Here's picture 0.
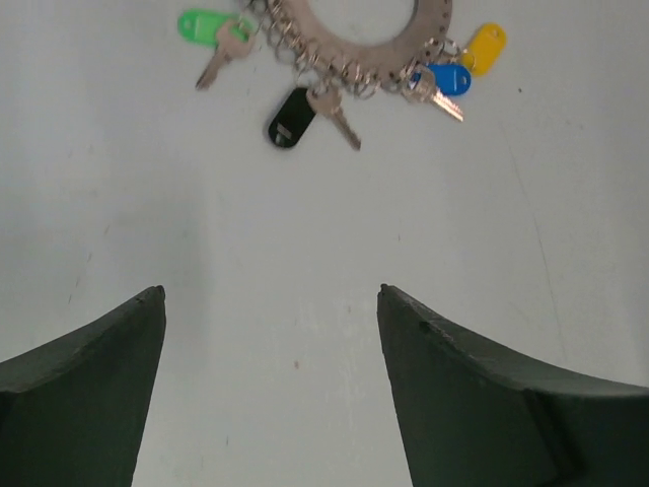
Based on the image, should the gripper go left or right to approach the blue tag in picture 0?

right

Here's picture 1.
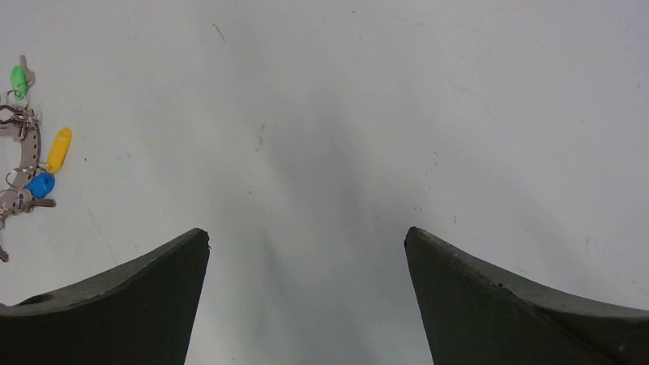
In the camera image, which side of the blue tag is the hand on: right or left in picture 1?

right

